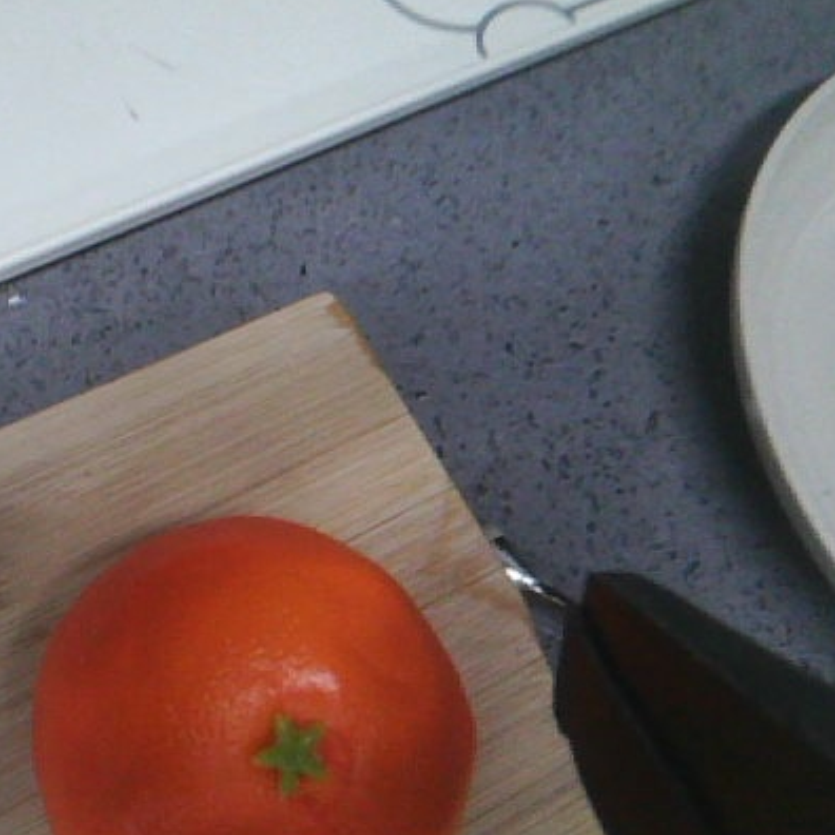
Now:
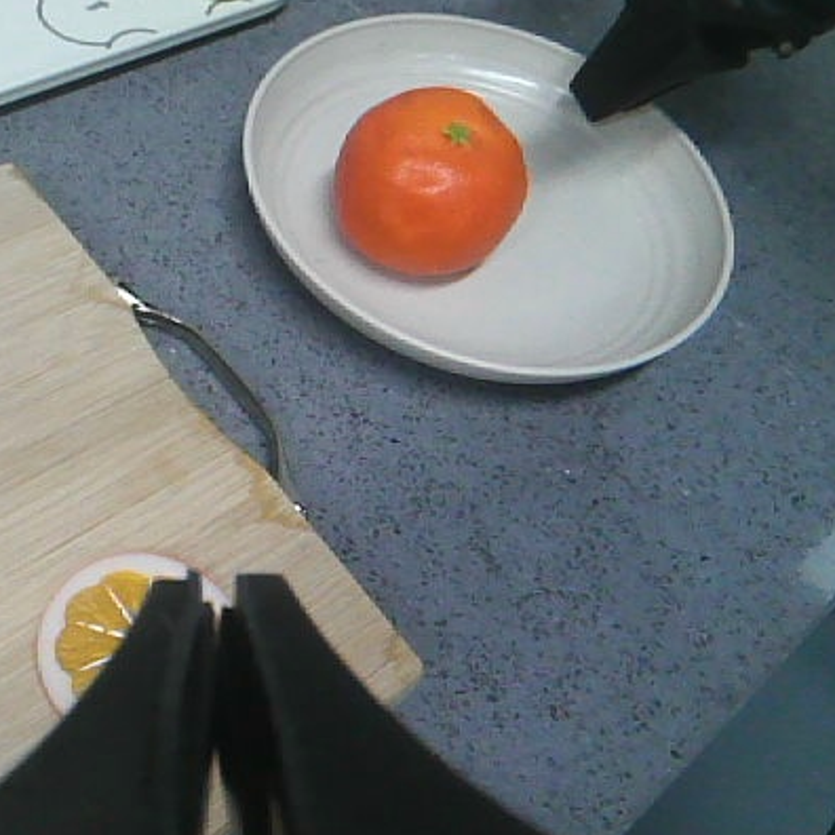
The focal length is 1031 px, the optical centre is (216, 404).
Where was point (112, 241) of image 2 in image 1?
[477, 420]
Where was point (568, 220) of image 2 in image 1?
out of view
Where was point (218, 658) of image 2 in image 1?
out of view
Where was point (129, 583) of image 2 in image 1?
out of view
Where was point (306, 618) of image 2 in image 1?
on the gripper
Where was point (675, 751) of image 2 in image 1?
out of view
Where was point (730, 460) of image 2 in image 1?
out of view
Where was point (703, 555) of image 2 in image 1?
out of view
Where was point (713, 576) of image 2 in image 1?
out of view
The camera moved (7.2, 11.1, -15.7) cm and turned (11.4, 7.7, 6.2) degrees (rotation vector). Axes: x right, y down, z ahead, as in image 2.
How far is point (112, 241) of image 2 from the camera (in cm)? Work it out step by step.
Same point in image 1: (477, 420)
Lens distortion: small
Corrected for the turn = (477, 420) rotated by (-11.4, -7.7, -6.2) degrees = (349, 604)
Disparity in y = 604 − 241 = 363 px
Pixels from centre = 604 − 404 = 200 px
Depth = (focal length × move down − pixels from centre × move ahead) / disparity = (1031 × 11.1 − 200 × (-15.7)) / 363 = (11444.1 − (-3140)) / 363 = 14584.1 / 363 = 40.2 cm
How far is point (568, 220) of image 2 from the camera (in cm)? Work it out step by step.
Same point in image 1: out of view, so can't triangulate
Depth by eye ≈ 44.6 cm
